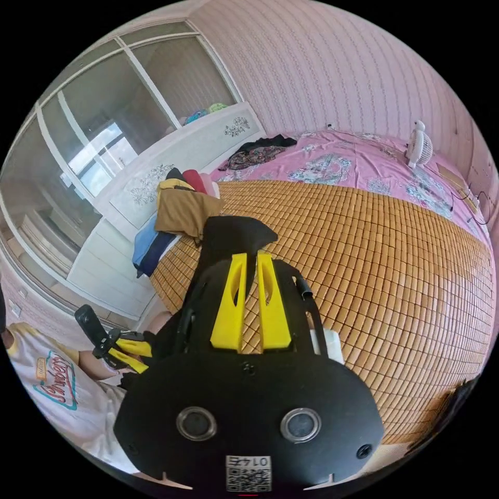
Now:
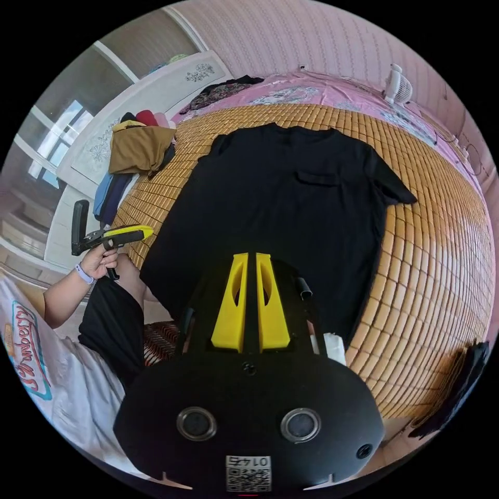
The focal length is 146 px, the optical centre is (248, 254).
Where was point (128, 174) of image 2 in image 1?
[172, 234]
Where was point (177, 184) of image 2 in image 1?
hidden
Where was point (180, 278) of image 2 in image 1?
hidden
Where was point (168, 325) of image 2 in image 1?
hidden
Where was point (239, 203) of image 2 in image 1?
hidden
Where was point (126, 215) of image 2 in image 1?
[170, 275]
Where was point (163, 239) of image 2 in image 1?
hidden
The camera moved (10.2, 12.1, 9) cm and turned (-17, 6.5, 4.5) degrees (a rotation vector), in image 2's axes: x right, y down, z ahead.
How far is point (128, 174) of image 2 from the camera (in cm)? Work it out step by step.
Match in image 1: (172, 234)
Lens distortion: too large to triangulate
Depth ≈ 49.8 cm
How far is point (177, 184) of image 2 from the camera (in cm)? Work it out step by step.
Match in image 1: hidden, so can't triangulate
Depth ≈ 39.3 cm
